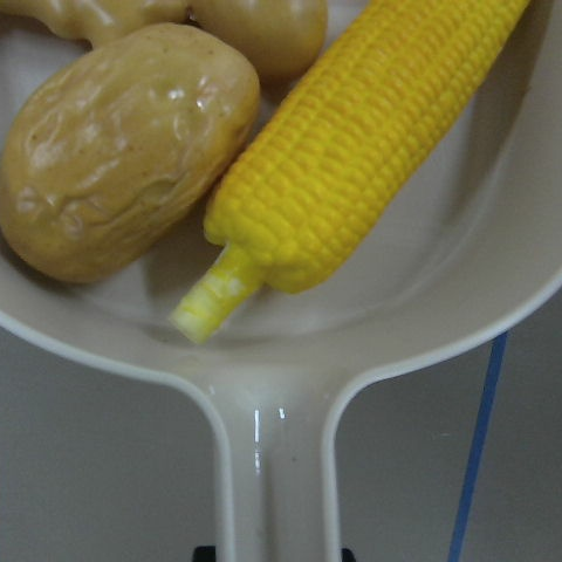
<question>What width must the gripper clear to close on the potato at x=125, y=137?</question>
<answer>5.6 centimetres</answer>
<question>Let me know the length of the potato at x=125, y=137.</question>
<answer>8.9 centimetres</answer>
